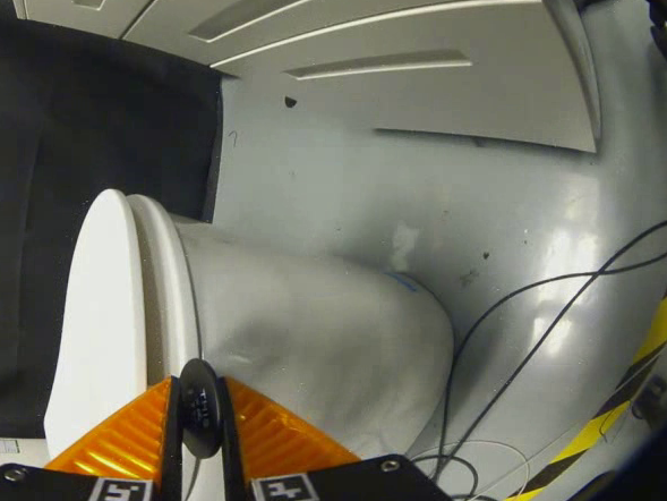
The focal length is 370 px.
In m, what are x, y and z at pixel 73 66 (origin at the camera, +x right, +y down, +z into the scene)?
(-0.715, -0.637, 0.763)

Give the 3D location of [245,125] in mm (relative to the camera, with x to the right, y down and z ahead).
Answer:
(-229, -400, 961)

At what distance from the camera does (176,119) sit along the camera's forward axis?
104.0cm

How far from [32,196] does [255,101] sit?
69.2 cm

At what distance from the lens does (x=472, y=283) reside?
1.767 feet

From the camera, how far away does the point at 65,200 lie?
805mm

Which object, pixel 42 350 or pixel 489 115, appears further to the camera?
pixel 42 350

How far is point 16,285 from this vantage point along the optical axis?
717 millimetres

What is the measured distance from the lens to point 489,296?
516 mm

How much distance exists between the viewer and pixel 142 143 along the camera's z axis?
960 millimetres

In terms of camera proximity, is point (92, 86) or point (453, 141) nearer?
point (453, 141)

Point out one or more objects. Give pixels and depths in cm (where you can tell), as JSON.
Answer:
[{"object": "seat", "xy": [165, 291], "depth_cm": 19.4}, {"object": "toilet lid", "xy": [97, 314]}, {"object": "pale floor", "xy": [473, 178], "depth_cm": 54.1}]

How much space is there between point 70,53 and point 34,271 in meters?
0.772

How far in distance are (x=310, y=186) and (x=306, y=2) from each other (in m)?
0.577

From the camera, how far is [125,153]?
0.923 metres

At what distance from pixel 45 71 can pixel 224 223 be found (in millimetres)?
759

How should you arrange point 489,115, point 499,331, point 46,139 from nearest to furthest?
point 489,115 < point 499,331 < point 46,139

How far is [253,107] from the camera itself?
0.931m
